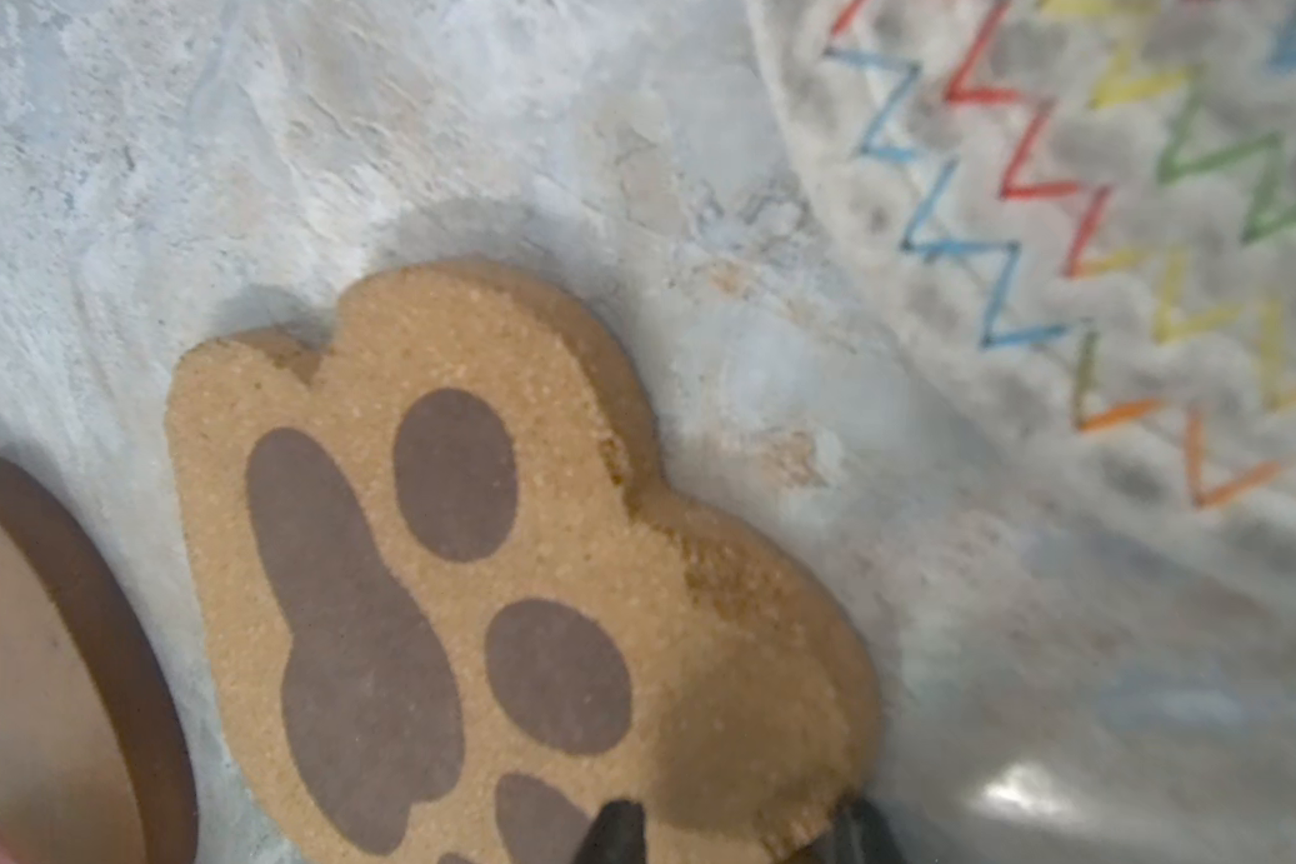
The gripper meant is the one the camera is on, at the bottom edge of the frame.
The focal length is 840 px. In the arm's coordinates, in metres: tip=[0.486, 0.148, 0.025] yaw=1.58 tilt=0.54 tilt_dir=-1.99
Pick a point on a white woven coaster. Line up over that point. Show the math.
White woven coaster: at (1287, 74)
Spot straight below the gripper: (733, 838)
Gap right in the image ~ 0.044 m
Gap up in the image ~ 0.077 m
Image right, in the arm's axes = (cos(yaw), sin(yaw)) = (cos(1.58), sin(1.58)) = (-0.009, 1.000)
Image up, in the arm's axes = (-sin(yaw), cos(yaw)) = (-1.000, -0.009)
Move = gap right * image right + gap up * image up = 0.044 * (-0.009, 1.000) + 0.077 * (-1.000, -0.009) = (-0.077, 0.043) m
New position = tip + move = (0.486, 0.148) + (-0.077, 0.043) = (0.409, 0.191) m
Distance to move = sqrt((-0.077)**2 + 0.043**2) = 0.088 m
Lined up before the move (within 0.02 m)? 0.088 >= 0.02, so no
